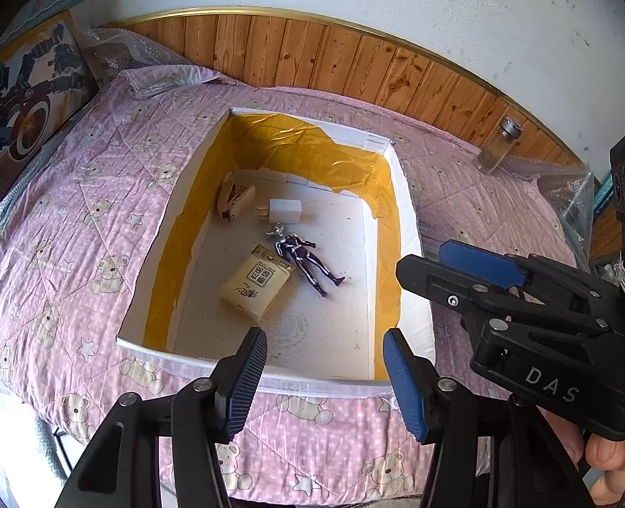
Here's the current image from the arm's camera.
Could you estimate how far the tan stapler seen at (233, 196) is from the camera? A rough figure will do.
about 0.35 m

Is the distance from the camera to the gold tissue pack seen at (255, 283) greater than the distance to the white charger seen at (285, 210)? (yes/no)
no

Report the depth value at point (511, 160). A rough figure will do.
about 0.66 m

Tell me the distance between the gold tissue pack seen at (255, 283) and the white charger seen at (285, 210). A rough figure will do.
about 0.11 m

